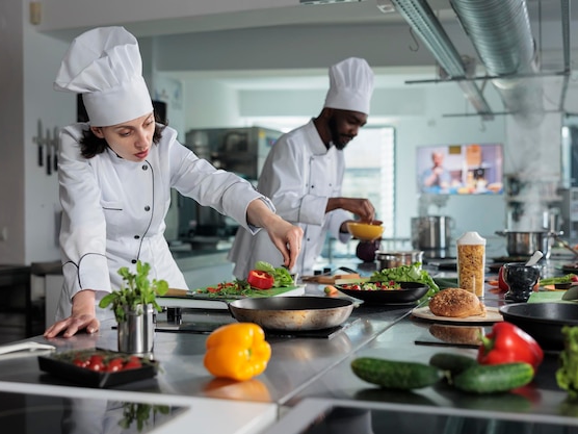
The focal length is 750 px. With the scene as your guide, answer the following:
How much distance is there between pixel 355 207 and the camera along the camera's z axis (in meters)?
3.73

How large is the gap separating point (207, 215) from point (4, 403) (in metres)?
6.88

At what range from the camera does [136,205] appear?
273 cm

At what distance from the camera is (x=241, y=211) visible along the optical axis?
2.59 metres

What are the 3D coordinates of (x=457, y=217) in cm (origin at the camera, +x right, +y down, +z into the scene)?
(268, 0, 1192)

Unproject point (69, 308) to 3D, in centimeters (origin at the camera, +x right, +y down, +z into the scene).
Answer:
(-74, 31, 254)

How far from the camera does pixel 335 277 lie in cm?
296

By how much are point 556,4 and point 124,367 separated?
19.2 ft

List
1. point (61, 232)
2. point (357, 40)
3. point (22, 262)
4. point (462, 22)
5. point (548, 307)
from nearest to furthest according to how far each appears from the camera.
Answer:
point (548, 307), point (61, 232), point (462, 22), point (22, 262), point (357, 40)

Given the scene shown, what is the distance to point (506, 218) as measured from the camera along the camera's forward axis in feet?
24.3

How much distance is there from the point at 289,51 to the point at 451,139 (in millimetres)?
5427

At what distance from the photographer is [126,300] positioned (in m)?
1.53

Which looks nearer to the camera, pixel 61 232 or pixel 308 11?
pixel 61 232

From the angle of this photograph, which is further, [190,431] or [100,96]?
[100,96]

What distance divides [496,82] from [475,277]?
13.7 feet

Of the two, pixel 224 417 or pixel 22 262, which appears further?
pixel 22 262

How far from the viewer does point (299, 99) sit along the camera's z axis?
1216cm

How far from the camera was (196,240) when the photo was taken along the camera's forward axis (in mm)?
7209

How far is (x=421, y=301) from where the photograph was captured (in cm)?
245

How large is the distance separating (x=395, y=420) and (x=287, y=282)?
1.35m

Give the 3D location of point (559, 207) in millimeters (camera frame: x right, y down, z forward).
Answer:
(2582, -89, 7170)

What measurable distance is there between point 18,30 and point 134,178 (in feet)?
9.01

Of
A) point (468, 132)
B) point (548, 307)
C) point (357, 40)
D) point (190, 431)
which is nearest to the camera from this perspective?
point (190, 431)
